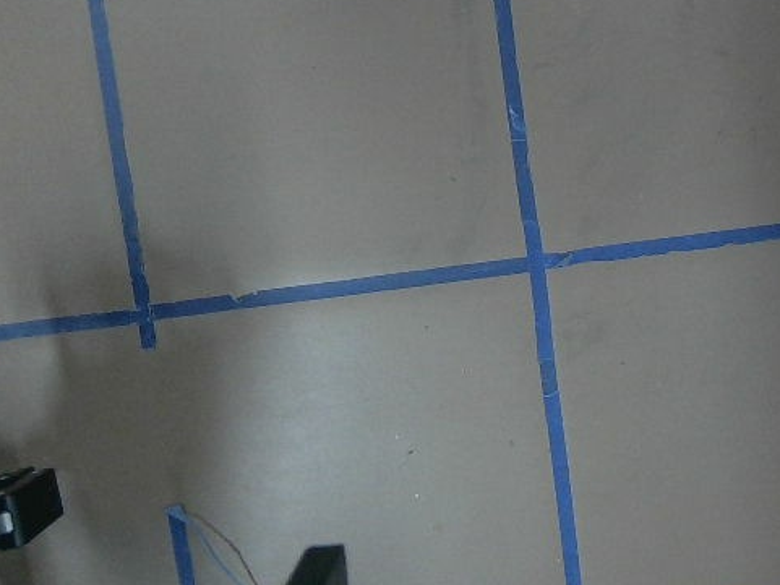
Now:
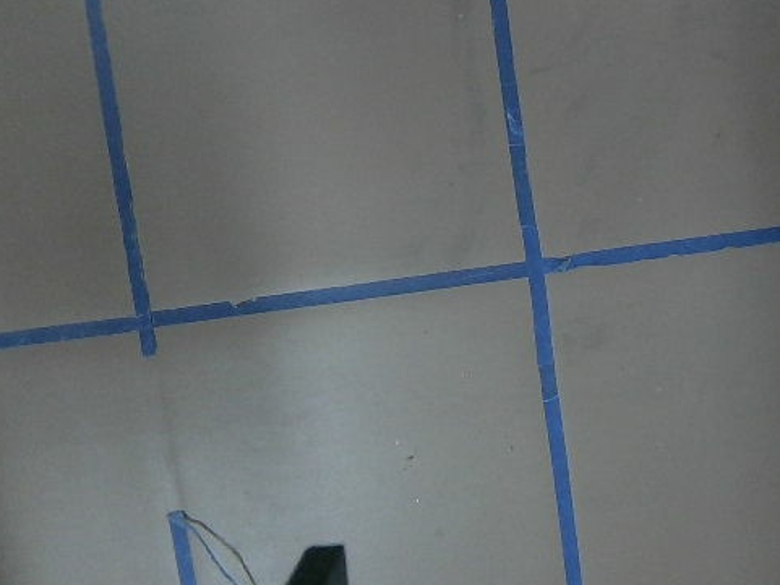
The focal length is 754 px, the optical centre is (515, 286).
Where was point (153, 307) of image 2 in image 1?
[153, 300]
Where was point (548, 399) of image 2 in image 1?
[548, 395]
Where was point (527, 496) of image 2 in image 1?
[527, 492]
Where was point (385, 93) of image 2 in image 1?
[387, 87]
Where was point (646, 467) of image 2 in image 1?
[645, 463]
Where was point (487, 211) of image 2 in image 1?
[488, 206]
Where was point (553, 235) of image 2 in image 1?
[555, 231]
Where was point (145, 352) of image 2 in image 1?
[144, 345]
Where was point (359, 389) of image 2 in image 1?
[359, 384]
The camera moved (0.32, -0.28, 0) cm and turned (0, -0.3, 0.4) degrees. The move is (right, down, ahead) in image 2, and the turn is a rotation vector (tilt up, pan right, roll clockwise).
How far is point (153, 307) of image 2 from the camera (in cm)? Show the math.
Same point in image 1: (153, 300)
Lens distortion: small
Corrected for the turn = (153, 300) rotated by (0, 0.3, -0.4) degrees = (158, 302)
Disparity in x = 158 - 153 = 5 px, too small to triangulate
Depth by eye ≈ 47.1 cm
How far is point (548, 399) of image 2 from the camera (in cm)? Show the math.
Same point in image 1: (548, 395)
Lens distortion: small
Corrected for the turn = (548, 395) rotated by (0, 0.3, -0.4) degrees = (553, 395)
Disparity in x = 553 - 548 = 5 px, too small to triangulate
Depth by eye ≈ 48.2 cm
